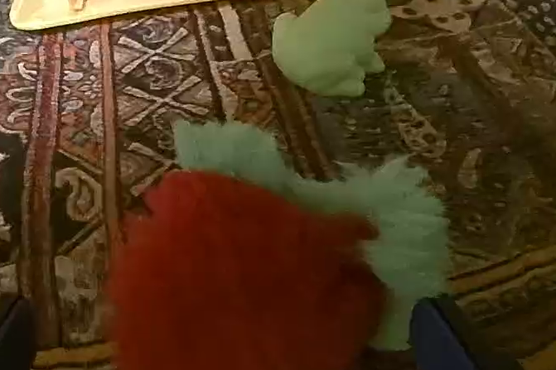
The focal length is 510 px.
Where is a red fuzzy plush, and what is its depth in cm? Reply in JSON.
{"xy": [245, 300], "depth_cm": 10.4}
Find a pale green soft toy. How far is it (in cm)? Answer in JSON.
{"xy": [323, 50], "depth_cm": 22.7}
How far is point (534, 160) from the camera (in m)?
0.202
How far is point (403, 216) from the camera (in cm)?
10.5
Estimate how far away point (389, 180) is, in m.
0.111
